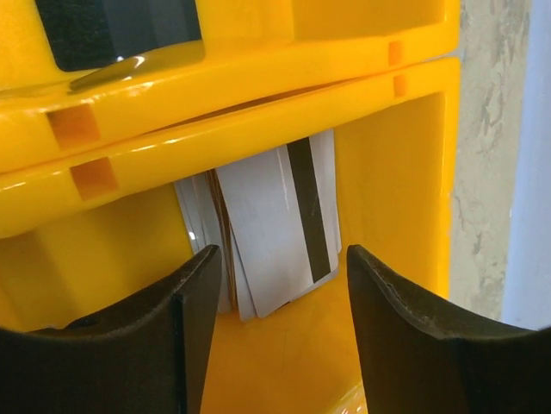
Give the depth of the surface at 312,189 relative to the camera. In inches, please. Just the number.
7.0
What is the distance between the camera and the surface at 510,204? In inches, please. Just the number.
14.9
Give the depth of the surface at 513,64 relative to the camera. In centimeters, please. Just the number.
31.3
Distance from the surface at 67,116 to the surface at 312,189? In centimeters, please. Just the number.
12.4
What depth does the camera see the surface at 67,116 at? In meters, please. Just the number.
0.065
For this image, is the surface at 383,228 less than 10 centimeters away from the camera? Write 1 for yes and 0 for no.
0
